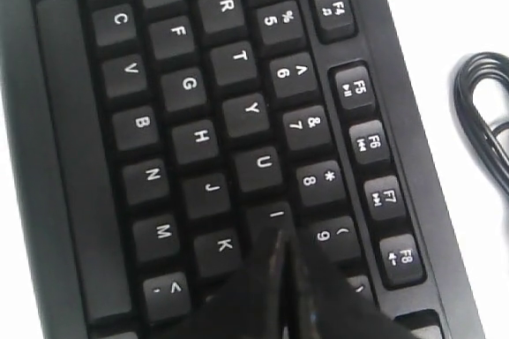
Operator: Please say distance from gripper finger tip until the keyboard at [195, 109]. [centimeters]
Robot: Around 6.7 cm, I'd say.
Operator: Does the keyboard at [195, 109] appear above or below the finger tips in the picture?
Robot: In the picture, the keyboard at [195, 109] is above the finger tips.
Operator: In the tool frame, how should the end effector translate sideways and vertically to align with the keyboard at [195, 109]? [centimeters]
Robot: It's 3.1 cm to the left and 3.8 cm up in the gripper's frame.
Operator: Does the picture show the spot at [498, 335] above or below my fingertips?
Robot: In the picture, the spot at [498, 335] is below the fingertips.
